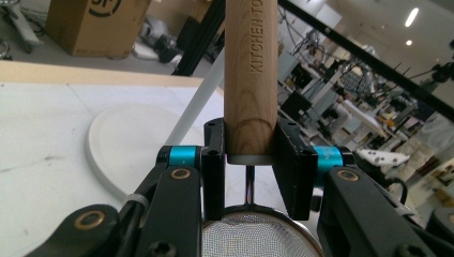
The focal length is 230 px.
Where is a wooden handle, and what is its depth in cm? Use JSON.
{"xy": [251, 14], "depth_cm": 8.7}
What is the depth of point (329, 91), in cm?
338.0
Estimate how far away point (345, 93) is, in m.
3.50
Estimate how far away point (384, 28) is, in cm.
455.2
